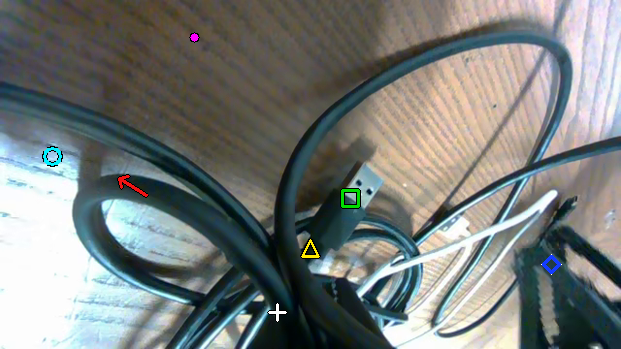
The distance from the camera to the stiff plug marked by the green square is 0.108 m.
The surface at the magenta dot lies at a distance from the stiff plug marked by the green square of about 0.068 m.
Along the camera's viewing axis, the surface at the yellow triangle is 0.109 m out.
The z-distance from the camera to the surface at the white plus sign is 0.067 m.
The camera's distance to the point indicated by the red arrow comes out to 0.067 m.
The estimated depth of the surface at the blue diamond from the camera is 0.192 m.
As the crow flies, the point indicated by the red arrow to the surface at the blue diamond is 0.233 m.
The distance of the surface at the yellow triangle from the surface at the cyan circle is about 0.075 m.
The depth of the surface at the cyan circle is 0.064 m.
